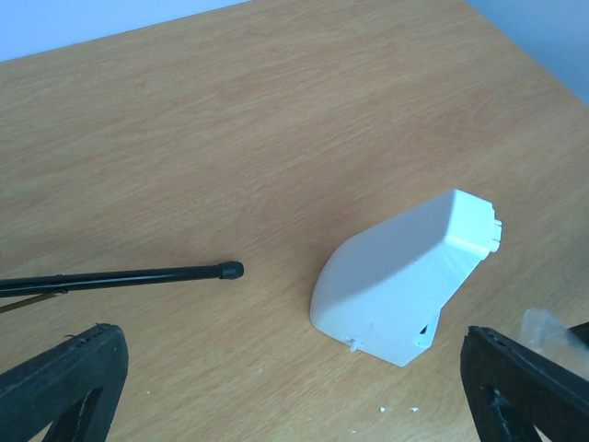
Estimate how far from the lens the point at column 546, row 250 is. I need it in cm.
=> 43.8 cm
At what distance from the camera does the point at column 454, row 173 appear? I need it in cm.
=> 47.4 cm
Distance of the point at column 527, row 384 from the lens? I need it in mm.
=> 68 mm
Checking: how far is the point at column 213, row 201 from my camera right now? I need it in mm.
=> 410 mm
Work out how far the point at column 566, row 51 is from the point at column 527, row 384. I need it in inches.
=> 29.1 in
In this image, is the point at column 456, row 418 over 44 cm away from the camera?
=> no
